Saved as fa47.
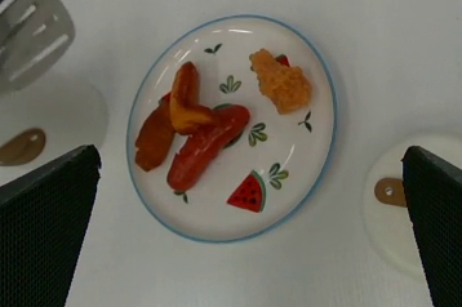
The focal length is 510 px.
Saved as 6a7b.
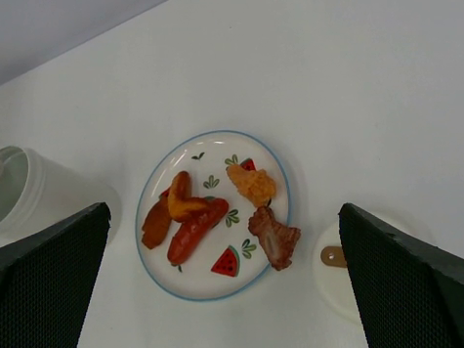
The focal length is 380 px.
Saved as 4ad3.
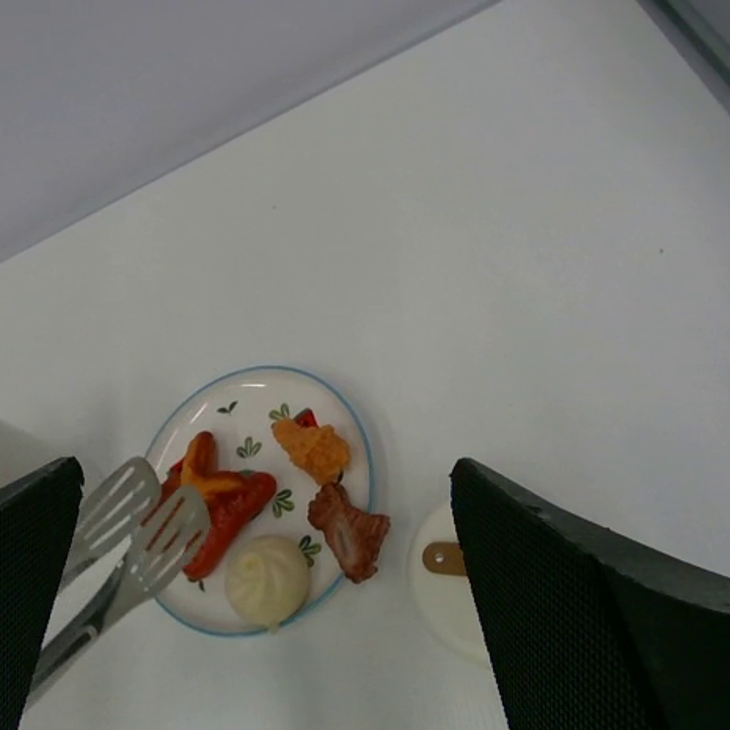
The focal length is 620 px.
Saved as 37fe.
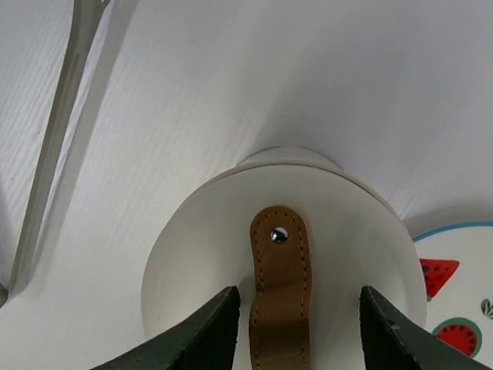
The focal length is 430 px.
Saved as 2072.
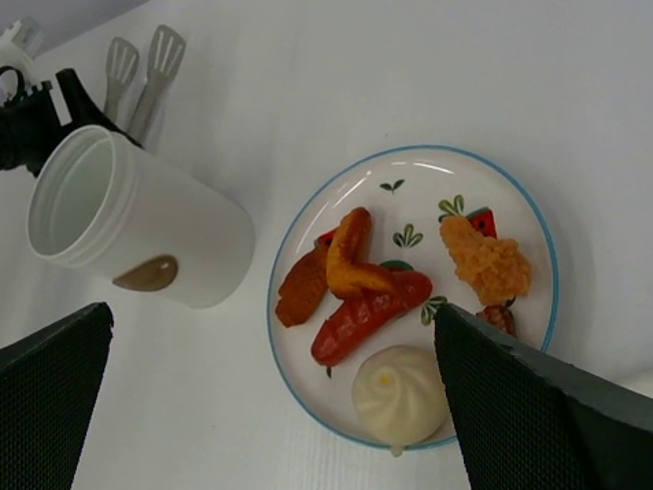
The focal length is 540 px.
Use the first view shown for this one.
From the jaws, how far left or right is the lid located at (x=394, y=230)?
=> My estimate is 9.9 centimeters right.
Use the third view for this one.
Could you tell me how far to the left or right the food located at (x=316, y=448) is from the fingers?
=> It comes to 3.2 centimeters right.
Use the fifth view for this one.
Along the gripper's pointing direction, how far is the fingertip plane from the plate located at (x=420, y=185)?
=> 19.5 centimeters forward.
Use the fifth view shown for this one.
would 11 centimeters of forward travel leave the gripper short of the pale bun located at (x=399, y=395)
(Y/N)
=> N
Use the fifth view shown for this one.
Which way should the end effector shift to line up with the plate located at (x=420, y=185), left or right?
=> Confirmed: right.
